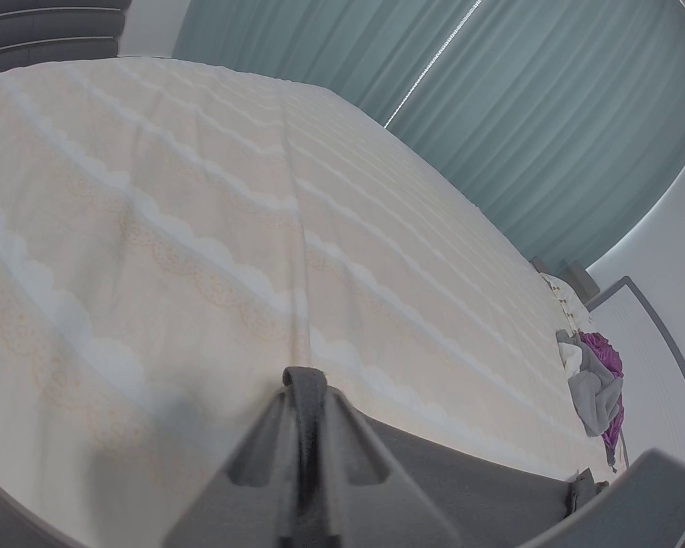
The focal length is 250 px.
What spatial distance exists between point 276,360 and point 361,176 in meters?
0.306

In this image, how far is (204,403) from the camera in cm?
8.6

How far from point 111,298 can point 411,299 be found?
0.715 ft

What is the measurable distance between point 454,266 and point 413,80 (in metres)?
1.283

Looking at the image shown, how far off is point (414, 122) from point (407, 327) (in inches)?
55.16

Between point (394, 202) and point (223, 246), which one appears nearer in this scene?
point (223, 246)

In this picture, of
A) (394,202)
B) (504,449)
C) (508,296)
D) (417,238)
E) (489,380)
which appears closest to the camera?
(504,449)

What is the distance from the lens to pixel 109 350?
71mm

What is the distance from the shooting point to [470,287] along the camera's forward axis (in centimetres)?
34.4

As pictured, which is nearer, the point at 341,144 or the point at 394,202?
the point at 394,202

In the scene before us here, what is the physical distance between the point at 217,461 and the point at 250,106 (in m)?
0.408

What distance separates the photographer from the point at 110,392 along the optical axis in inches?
2.52

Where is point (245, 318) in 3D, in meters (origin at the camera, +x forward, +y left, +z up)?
(0.120, 0.049, -0.023)

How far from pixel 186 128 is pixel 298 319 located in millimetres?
212

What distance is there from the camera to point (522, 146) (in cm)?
115.6

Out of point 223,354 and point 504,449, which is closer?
point 223,354

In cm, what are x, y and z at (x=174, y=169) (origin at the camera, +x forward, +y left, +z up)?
(14.9, 12.2, 7.8)

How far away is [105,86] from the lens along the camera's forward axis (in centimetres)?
15.1

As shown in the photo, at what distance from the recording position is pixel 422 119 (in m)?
1.218

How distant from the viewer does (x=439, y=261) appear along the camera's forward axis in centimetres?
33.0

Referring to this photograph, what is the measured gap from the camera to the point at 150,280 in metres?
0.098

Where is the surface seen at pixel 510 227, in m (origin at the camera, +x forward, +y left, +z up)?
(1.440, -1.079, 0.284)

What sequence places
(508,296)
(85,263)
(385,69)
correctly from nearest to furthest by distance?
(85,263)
(508,296)
(385,69)
